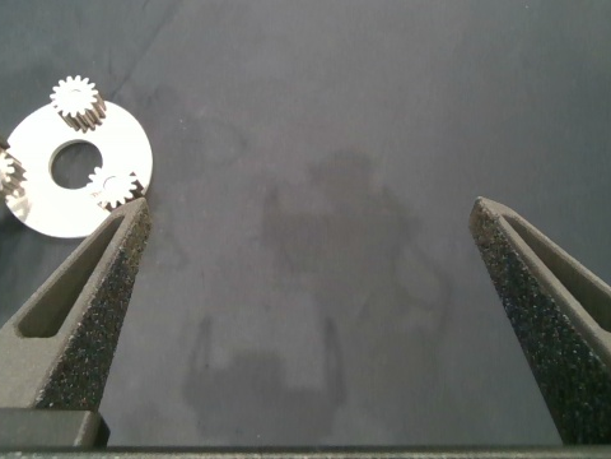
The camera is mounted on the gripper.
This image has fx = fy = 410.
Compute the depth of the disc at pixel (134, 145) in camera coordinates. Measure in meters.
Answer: It's 0.375 m away.
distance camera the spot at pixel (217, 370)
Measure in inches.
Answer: Roughly 13.4 in.
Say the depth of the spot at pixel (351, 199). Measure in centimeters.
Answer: Approximately 39.3 cm.
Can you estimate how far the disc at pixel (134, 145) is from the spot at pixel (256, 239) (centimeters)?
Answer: Estimated: 14.5 cm.
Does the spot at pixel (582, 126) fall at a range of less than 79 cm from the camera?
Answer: Yes
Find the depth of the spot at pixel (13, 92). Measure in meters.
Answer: About 0.380 m.
